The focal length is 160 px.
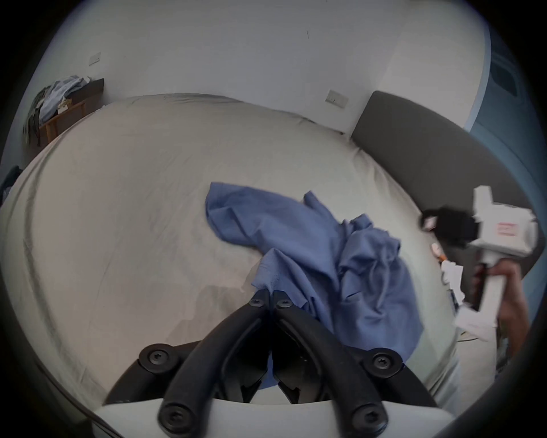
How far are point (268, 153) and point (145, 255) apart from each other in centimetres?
38.3

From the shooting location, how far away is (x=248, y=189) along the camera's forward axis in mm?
259

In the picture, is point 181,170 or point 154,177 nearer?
point 154,177

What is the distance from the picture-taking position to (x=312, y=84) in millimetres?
891

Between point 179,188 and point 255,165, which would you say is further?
point 255,165

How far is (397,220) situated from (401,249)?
0.470ft

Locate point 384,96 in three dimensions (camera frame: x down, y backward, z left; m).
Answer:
(-0.882, -0.757, -0.789)

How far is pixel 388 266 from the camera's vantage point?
19.8cm

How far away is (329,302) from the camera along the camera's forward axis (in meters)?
0.18

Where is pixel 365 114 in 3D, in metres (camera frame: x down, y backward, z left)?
(-0.832, -0.969, -0.723)

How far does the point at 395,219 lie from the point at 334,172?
0.25 metres

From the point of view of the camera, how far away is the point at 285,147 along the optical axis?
501mm

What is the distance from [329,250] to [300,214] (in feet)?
0.22

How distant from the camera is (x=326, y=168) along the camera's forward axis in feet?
1.59

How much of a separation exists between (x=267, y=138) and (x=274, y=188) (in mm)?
288

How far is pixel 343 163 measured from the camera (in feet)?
1.95

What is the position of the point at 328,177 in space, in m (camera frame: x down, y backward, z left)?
(-0.124, -0.443, -0.157)

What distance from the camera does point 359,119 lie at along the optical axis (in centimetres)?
104.2

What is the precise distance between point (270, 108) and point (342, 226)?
114.1 cm

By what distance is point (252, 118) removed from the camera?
657 mm

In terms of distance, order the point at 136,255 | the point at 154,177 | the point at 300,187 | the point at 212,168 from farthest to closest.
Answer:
1. the point at 300,187
2. the point at 212,168
3. the point at 154,177
4. the point at 136,255

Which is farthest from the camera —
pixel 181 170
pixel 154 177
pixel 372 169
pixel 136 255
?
pixel 372 169

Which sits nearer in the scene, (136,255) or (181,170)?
(136,255)
